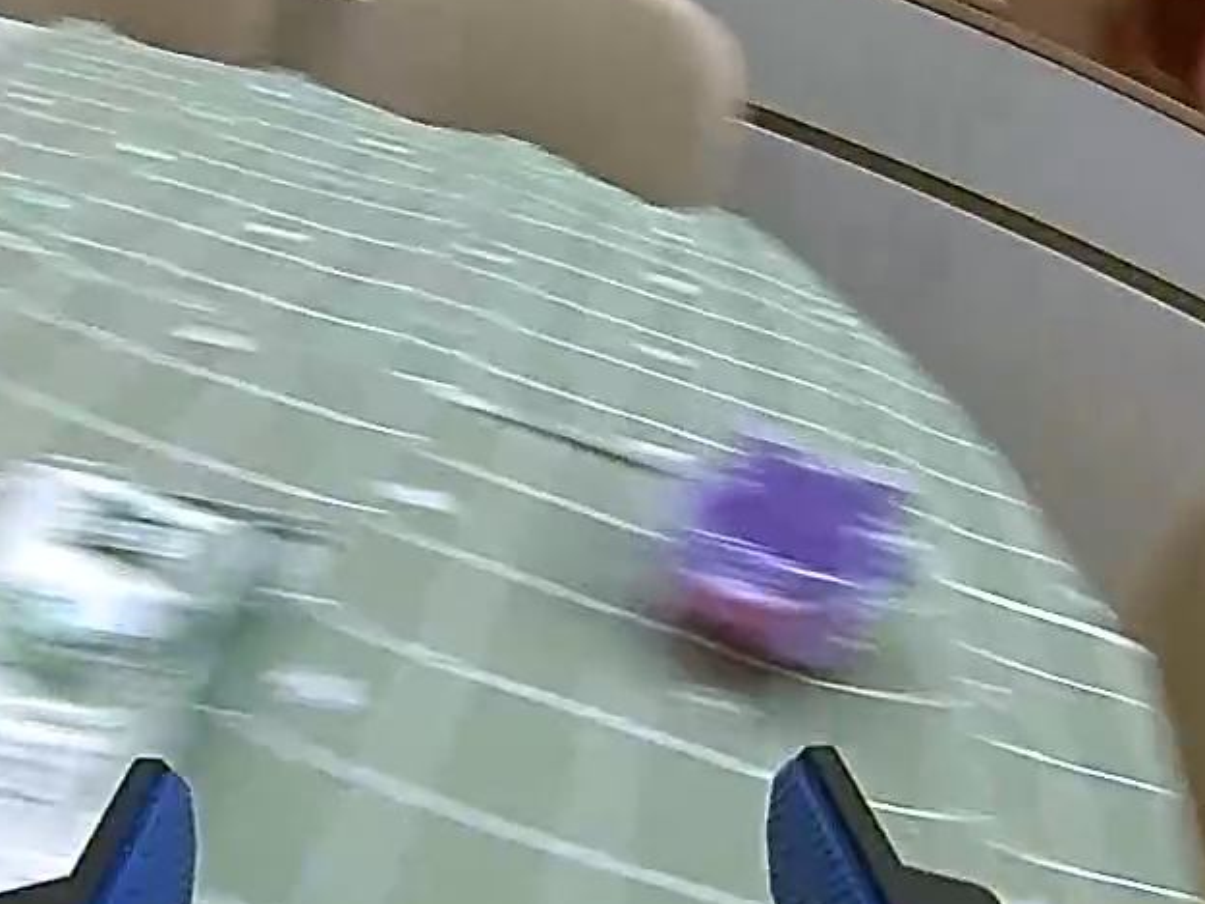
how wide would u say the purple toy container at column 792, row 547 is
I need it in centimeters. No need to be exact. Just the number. 6
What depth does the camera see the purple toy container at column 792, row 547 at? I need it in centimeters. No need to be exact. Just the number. 35
